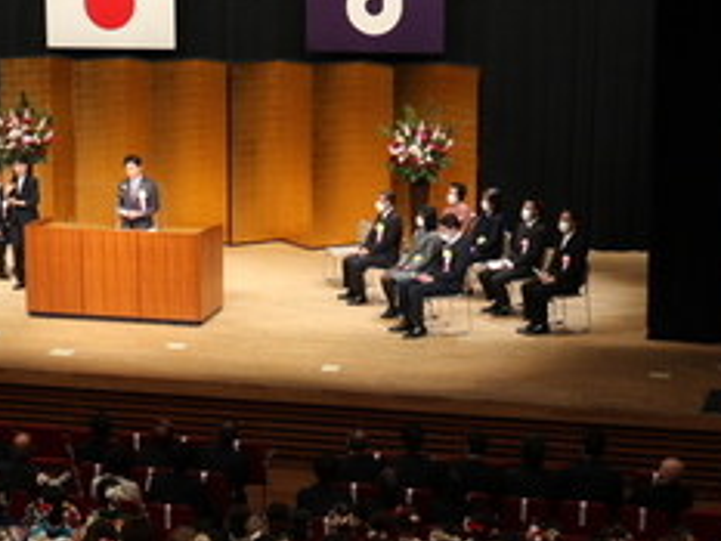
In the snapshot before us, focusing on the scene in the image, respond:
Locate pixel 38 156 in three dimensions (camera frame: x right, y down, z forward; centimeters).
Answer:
(-276, -99, 1658)

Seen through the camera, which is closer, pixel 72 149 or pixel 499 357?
pixel 499 357

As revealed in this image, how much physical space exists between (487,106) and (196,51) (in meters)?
2.82

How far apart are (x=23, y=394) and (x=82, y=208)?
5.52 metres

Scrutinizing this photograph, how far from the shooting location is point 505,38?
17453 mm

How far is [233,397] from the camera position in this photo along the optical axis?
505 inches

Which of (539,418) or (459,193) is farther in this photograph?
(459,193)

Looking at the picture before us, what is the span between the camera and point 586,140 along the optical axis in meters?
17.5

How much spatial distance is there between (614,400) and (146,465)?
3.66 m

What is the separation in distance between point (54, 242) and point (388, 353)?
292 centimetres

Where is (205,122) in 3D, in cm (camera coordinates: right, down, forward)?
(-146, -140, 1834)

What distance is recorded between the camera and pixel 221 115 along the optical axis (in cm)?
1832

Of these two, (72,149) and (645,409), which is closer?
(645,409)

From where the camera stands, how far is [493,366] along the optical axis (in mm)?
13492

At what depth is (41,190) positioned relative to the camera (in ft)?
60.7

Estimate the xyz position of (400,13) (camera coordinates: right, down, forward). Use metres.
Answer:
(0.35, -2.28, 17.46)

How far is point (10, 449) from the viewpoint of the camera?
1018 cm

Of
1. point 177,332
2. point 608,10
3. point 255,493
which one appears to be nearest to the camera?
point 255,493

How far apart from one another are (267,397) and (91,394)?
127 centimetres

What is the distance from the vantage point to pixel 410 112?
54.8 feet

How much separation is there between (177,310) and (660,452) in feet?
13.5

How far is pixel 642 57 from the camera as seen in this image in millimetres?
17264

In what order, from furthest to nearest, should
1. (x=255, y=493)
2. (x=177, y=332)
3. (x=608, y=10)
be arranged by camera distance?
(x=608, y=10) → (x=177, y=332) → (x=255, y=493)
